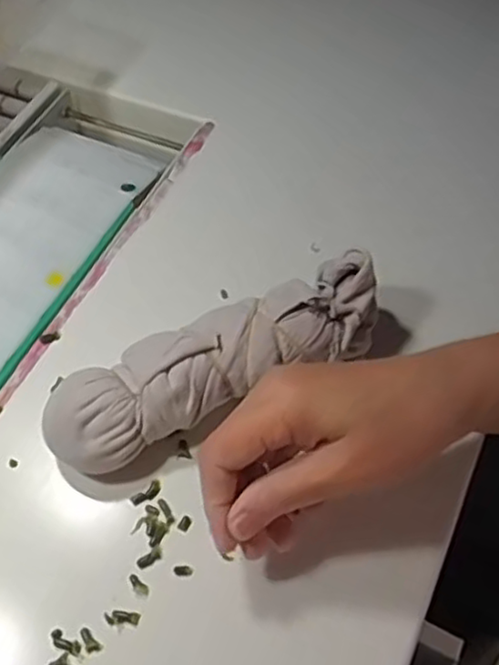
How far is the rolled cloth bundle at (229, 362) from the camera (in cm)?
38.3
